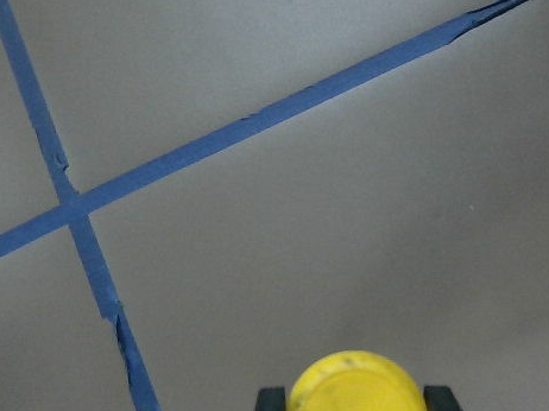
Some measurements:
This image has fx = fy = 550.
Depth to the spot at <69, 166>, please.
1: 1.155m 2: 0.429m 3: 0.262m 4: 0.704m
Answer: 3
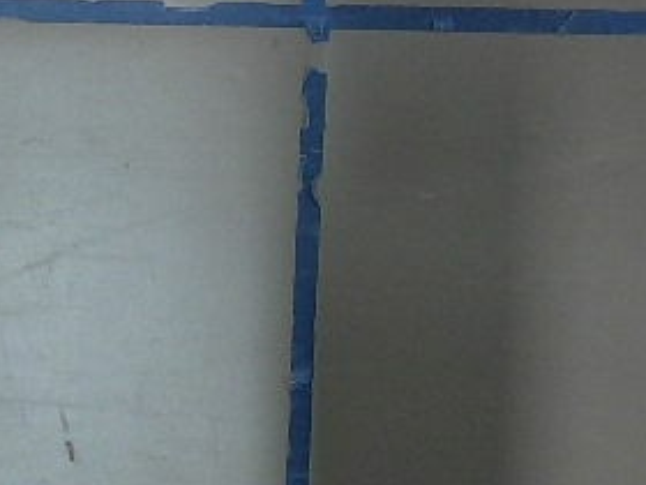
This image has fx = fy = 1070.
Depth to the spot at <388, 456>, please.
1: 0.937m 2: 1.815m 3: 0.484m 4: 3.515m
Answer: 3
